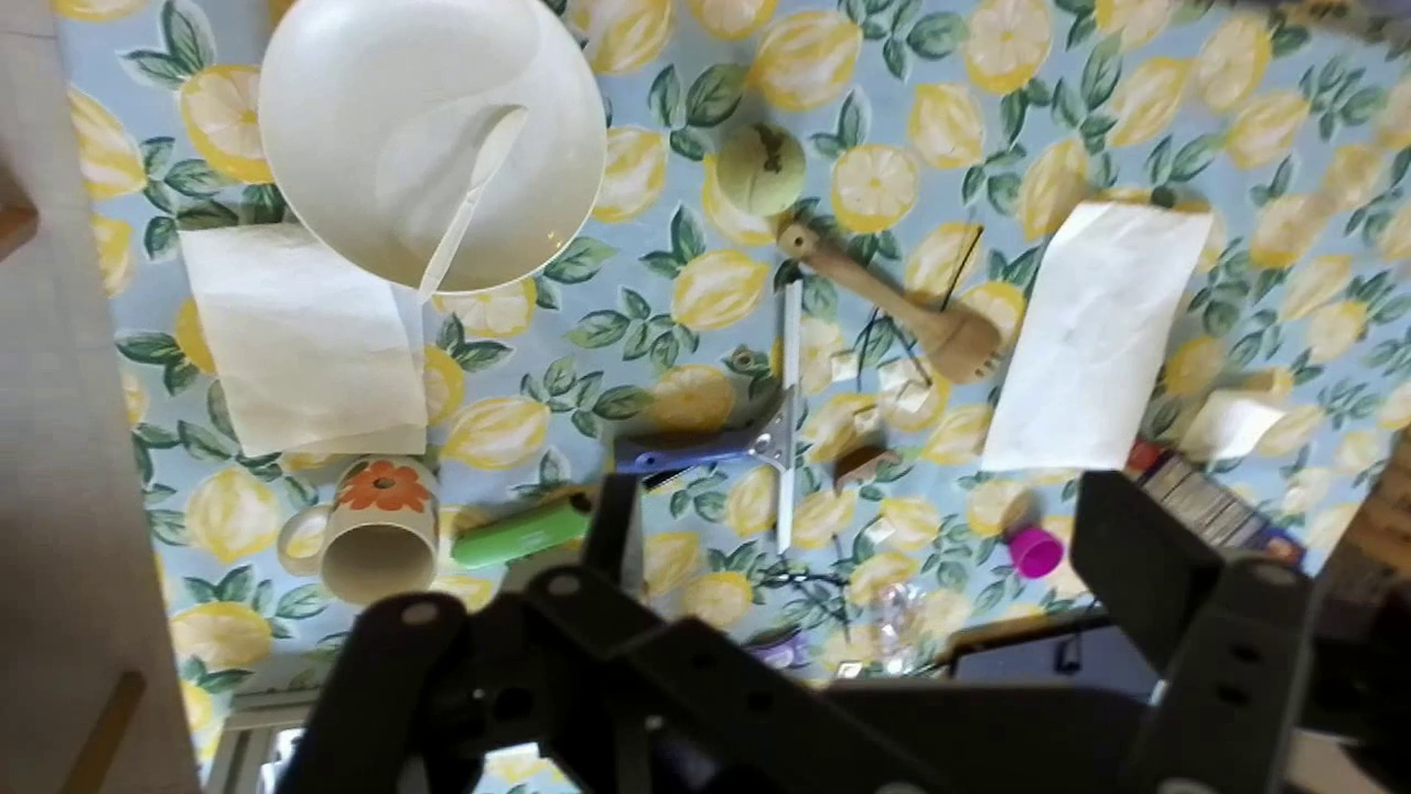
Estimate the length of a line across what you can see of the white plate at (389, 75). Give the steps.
Physical size ≈ 21.7 cm
Edges: (264, 146), (604, 146)
Size in pixels = 604 − 264 = 340 px
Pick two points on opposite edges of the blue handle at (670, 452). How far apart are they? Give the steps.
Physical size ≈ 11.9 cm
Edges: (614, 458), (749, 445)
Size in pixels = √((749 − 614)² + (458 − 445)²) = 136 px
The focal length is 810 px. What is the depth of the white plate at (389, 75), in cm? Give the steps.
Depth = focal length × physical size ÷ size in pixels = 810 × 21.7 ÷ 340 = 51.7 cm
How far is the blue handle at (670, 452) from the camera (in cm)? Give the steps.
Depth = focal length × physical size ÷ size in pixels = 810 × 11.9 ÷ 136 = 70.9 cm
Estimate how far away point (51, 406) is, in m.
1.282
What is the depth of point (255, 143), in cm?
54.0
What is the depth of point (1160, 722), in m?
0.079
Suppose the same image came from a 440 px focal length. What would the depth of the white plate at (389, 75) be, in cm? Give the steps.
Depth = focal length × physical size ÷ size in pixels = 440 × 21.7 ÷ 340 = 28.1 cm
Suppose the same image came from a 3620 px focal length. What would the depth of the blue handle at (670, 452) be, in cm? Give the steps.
Depth = focal length × physical size ÷ size in pixels = 3620 × 11.9 ÷ 136 = 316.8 cm
